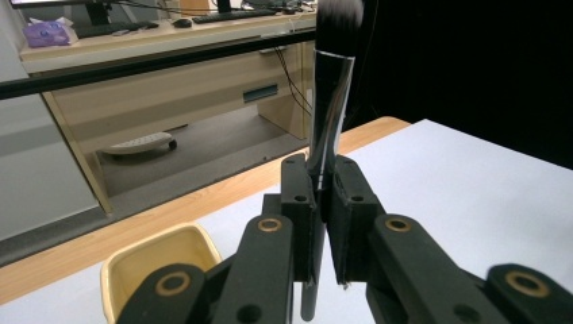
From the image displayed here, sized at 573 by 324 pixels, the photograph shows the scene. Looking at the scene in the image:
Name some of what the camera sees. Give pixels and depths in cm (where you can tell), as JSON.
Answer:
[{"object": "cup", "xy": [158, 261]}, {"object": "makeup brush", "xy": [327, 128], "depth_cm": 8.8}]

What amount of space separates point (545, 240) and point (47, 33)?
1.489 metres

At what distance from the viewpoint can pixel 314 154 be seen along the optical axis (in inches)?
3.69

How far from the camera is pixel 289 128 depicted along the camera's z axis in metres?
2.018

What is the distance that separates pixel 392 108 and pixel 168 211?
153.5cm

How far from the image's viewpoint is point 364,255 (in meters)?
0.081

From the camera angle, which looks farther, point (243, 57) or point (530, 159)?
point (243, 57)

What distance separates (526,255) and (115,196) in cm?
164.9

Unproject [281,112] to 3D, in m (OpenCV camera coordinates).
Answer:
(-0.028, -0.334, 2.010)

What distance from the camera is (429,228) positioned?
1.259ft

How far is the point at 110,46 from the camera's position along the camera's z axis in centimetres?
112.6

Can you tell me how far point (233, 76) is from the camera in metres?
1.486

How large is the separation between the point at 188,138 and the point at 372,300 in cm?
208.8

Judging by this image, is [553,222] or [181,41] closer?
[553,222]

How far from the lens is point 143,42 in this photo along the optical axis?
1.176 metres

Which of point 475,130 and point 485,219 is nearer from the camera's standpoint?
point 485,219

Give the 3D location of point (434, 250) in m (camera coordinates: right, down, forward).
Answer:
(0.032, 0.019, 0.062)

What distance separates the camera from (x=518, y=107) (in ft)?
3.460
